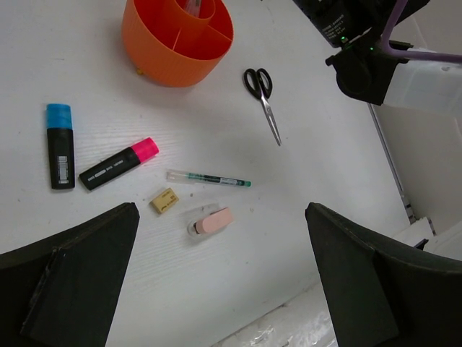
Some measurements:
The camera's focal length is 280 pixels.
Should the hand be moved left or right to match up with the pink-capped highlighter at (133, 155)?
Confirmed: left.
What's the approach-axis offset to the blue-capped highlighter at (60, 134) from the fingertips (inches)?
Something like 6.6 in.
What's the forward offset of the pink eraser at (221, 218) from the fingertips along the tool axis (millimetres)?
Estimated 124 mm.
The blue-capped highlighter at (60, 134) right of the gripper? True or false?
False.
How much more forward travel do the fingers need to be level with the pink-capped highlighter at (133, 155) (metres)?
0.175 m along the approach axis.
